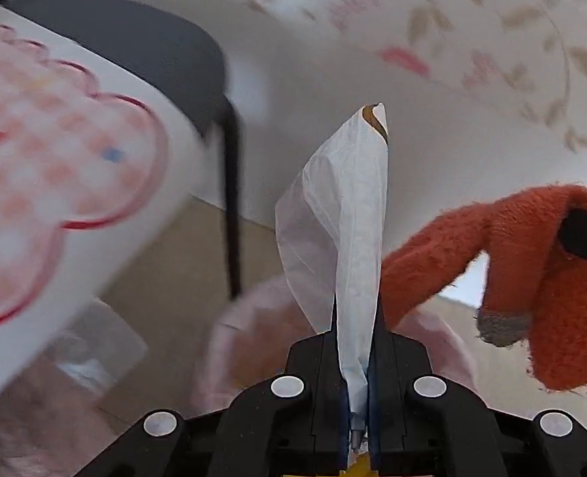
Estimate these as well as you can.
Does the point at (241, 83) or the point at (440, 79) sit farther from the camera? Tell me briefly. The point at (241, 83) is deeper.
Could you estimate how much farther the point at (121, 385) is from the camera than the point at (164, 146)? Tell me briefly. About 0.332 m.
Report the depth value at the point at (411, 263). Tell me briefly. Around 0.170 m.
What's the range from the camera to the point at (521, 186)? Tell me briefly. Estimated at 0.558 m.
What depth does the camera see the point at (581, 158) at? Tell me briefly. Somewhere near 0.487 m.
